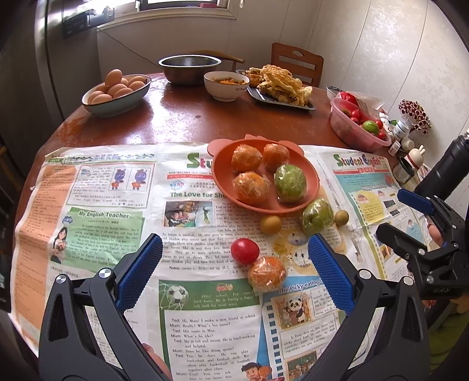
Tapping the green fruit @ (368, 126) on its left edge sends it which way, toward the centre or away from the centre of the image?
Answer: Away from the centre.
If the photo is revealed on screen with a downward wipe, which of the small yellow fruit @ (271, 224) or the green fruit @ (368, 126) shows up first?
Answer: The green fruit.
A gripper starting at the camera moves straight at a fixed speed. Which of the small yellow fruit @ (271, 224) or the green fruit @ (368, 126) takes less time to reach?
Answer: The small yellow fruit.
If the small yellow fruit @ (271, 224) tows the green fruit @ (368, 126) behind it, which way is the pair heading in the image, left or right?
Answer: Left.
